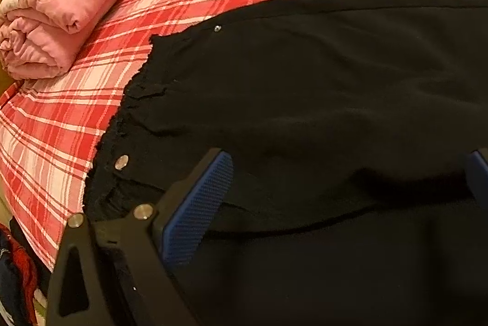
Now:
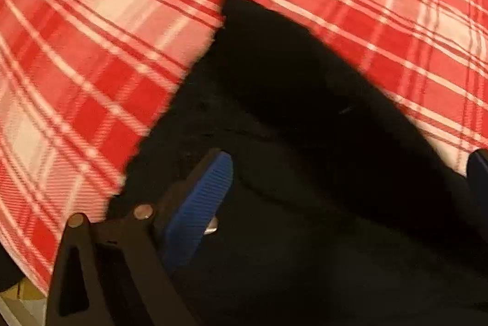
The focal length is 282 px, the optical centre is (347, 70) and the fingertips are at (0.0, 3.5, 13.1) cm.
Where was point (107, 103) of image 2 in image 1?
[93, 131]
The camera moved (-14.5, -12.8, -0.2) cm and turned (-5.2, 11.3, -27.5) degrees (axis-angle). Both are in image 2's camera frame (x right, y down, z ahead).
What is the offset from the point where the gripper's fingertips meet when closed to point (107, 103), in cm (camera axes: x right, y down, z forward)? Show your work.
Match in image 1: (93, 131)
Lens distortion: too large to triangulate
Depth ~ 16.3 cm
Right of the camera ~ -19.1 cm
Down from the camera ~ 2.6 cm
Offset = (right, down, depth) - fingertips = (-19.1, 2.6, 16.3) - (0.0, 3.5, 13.1) = (-19.1, -0.9, 3.2) cm
Between the fingers? no
